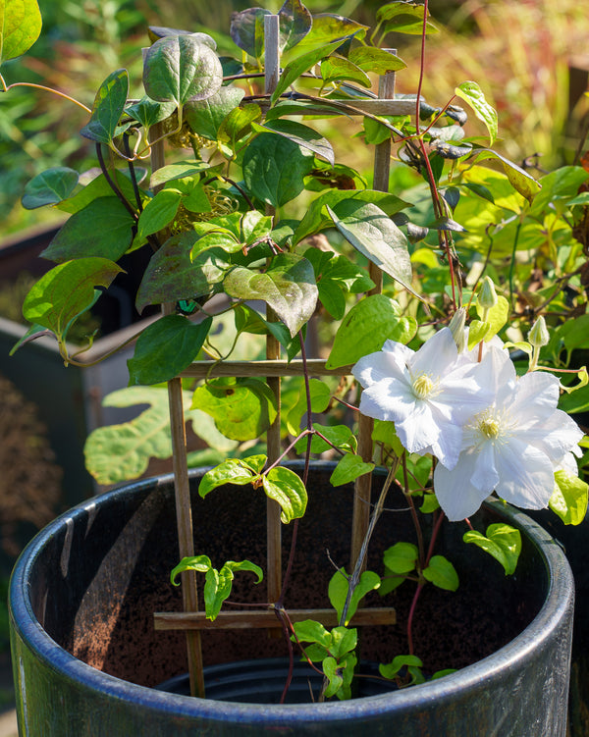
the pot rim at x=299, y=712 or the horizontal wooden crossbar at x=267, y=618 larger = pot rim
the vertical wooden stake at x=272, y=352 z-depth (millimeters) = 1049
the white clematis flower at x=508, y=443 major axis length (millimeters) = 137
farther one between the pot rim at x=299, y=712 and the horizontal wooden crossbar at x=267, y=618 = horizontal wooden crossbar
